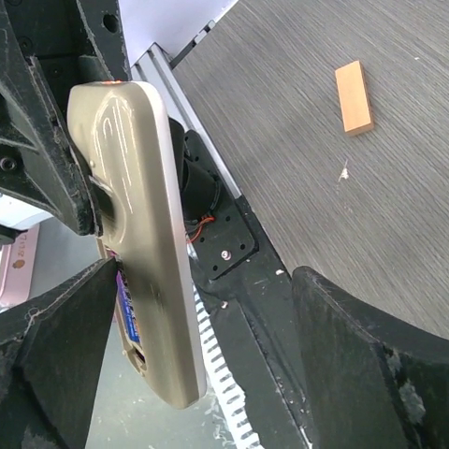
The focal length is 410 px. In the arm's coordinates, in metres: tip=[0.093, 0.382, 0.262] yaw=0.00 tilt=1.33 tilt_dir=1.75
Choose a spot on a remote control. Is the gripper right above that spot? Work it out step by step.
Remote control: pixel (140, 207)
Where the gripper would land: (202, 271)
Offset right in the image ≈ 0.000 m
Offset up in the image ≈ 0.014 m
Image right, in the arm's axes = (cos(yaw), sin(yaw)) = (cos(0.00), sin(0.00)) = (1.000, 0.000)
Image up, in the arm's axes = (-sin(yaw), cos(yaw)) = (0.000, 1.000)
Move = offset right · image right + offset up · image up = 0.000 · (1.000, 0.000) + 0.014 · (0.000, 1.000) = (0.000, 0.014) m
Goal = tip + move = (0.093, 0.382) + (0.000, 0.014) = (0.093, 0.396) m
Length of the move = √(0.000² + 0.014²) = 0.014 m
Lined up (within 0.02 m)? 0.014 < 0.02, so yes
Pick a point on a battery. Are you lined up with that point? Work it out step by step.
Battery: pixel (124, 303)
Where the gripper would land: (202, 271)
Offset right in the image ≈ -0.037 m
Offset up in the image ≈ -0.008 m
Image right, in the arm's axes = (cos(yaw), sin(yaw)) = (cos(0.00), sin(0.00)) = (1.000, 0.000)
Image up, in the arm's axes = (-sin(yaw), cos(yaw)) = (0.000, 1.000)
Move = offset right · image right + offset up · image up = -0.037 · (1.000, 0.000) + (-0.008) · (0.000, 1.000) = (-0.037, -0.008) m
Goal = tip + move = (0.093, 0.382) + (-0.037, -0.008) = (0.056, 0.374) m
Length of the move = √((-0.037)² + (-0.008)²) = 0.038 m
Lined up (within 0.02 m)? 0.038 ≥ 0.02, so no
